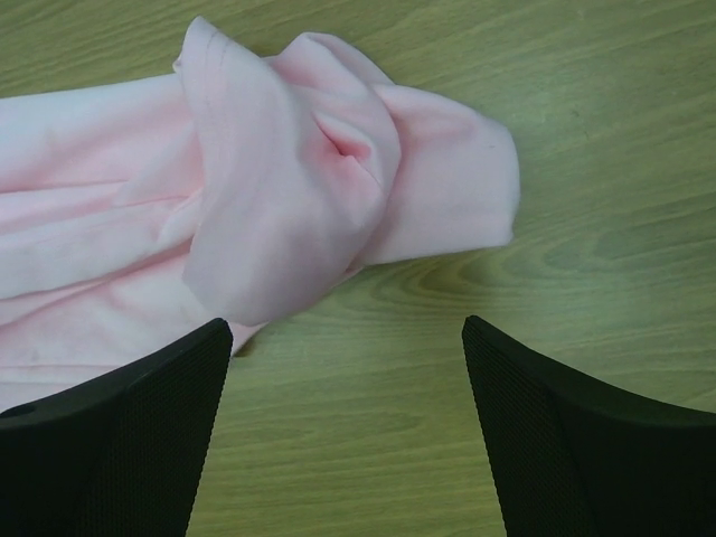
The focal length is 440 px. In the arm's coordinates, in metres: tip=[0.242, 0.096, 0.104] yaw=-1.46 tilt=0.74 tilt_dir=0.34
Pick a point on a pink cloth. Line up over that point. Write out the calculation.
Pink cloth: pixel (292, 204)
Going straight down, the gripper lands at: (384, 282)
Error right in the picture ~ -0.032 m
Error up in the picture ~ 0.042 m
Picture right, in the arm's axes = (cos(yaw), sin(yaw)) = (cos(-1.46), sin(-1.46)) = (0.111, -0.994)
Picture up, in the arm's axes = (-sin(yaw), cos(yaw)) = (0.994, 0.111)
Move = error right * picture right + error up * picture up = -0.032 * (0.111, -0.994) + 0.042 * (0.994, 0.111) = (0.038, 0.036) m
New position = tip + move = (0.242, 0.096) + (0.038, 0.036) = (0.280, 0.132) m
Distance to move = sqrt(0.038**2 + 0.036**2) = 0.052 m
Lined up before moving (within 0.02 m)? 0.052 >= 0.02, so no
